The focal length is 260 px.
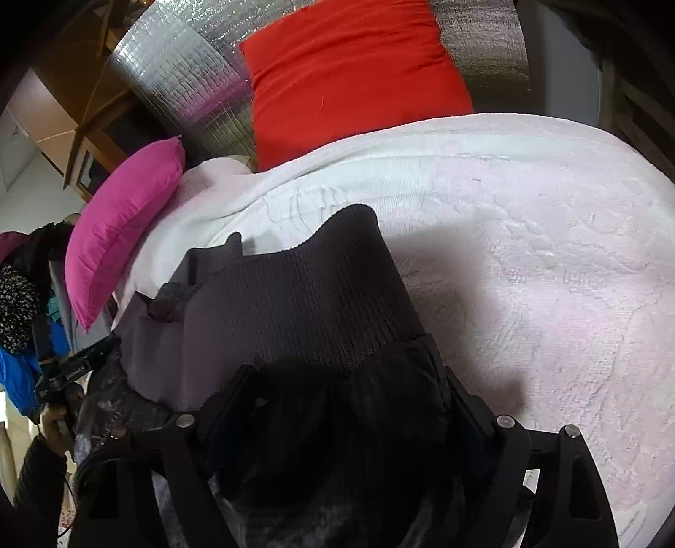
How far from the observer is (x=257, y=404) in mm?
105

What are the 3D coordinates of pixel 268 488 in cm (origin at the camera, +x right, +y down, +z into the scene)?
(-2.5, 6.5, 6.8)

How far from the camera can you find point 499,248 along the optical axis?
141 millimetres

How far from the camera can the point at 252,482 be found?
69 mm

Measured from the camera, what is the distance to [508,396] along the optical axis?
0.330 feet

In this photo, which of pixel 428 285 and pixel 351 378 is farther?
pixel 428 285

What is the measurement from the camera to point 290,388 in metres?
0.11

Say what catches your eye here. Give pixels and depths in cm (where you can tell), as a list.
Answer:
- white bedspread (548, 253): 12.2 cm
- silver quilted headboard (186, 80)

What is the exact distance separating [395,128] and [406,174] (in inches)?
4.61

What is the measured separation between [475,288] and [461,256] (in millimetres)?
25

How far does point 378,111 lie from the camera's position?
0.28 m

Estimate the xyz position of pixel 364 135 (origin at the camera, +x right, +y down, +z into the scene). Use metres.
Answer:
(0.030, -0.204, 0.278)

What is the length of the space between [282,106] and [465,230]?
14.41 inches

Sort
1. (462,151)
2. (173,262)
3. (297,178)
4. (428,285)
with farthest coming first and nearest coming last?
(173,262)
(297,178)
(462,151)
(428,285)

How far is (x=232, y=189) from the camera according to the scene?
1.184ft

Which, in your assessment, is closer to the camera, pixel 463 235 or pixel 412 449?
pixel 412 449

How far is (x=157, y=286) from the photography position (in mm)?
331

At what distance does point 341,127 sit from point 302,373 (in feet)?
1.11
